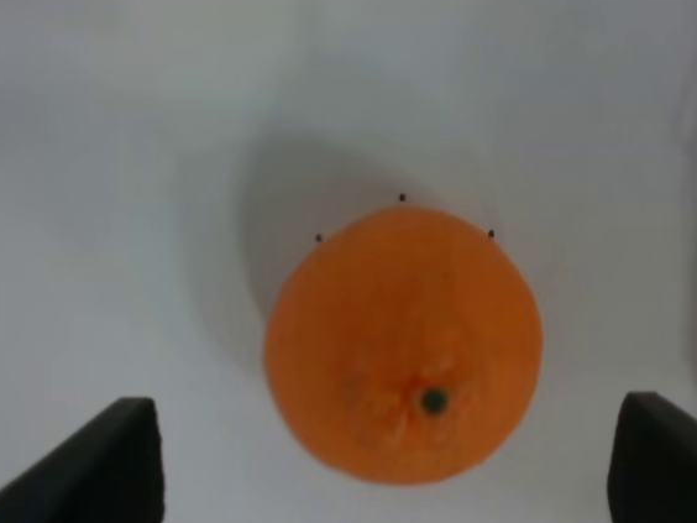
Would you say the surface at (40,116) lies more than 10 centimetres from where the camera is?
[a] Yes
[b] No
a
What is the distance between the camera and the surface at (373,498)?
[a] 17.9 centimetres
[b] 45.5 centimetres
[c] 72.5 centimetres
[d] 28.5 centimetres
d
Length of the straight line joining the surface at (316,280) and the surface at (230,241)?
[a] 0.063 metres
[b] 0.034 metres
a
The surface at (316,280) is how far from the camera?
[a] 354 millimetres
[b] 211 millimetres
b
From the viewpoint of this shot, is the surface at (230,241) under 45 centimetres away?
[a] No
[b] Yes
b
